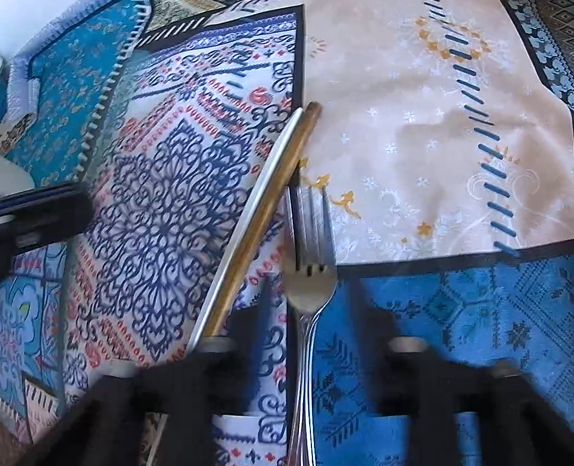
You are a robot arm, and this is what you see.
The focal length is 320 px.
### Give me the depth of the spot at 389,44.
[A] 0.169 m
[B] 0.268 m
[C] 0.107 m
[A]

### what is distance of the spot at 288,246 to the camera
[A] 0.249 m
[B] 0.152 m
[B]

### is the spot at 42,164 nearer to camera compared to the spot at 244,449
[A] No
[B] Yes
[A]

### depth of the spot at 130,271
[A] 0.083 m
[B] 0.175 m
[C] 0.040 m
[B]

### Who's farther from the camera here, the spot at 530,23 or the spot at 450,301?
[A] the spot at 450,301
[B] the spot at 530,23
[B]

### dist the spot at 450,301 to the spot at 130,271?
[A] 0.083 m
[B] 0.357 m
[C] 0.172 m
[C]

